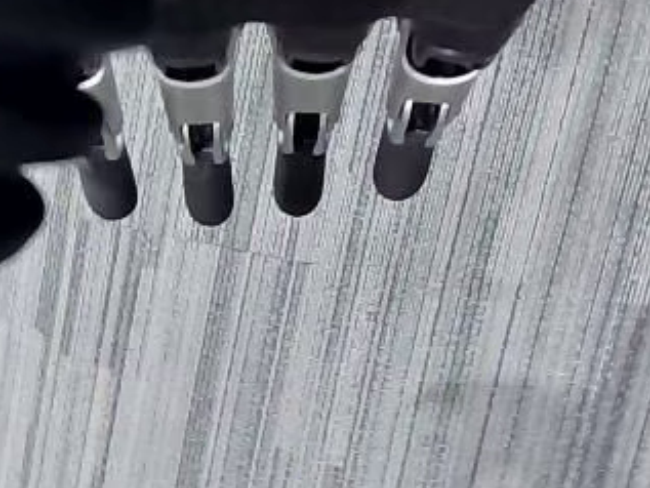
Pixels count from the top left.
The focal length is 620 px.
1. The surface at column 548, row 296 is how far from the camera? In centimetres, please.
59.6 centimetres
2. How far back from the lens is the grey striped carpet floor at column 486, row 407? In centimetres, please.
59.9 centimetres
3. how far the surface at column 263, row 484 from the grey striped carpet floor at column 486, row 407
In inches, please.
9.6 inches
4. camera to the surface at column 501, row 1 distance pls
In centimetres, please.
9.1 centimetres
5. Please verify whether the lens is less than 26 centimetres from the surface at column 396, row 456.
no
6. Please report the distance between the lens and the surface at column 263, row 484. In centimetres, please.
65.1 centimetres
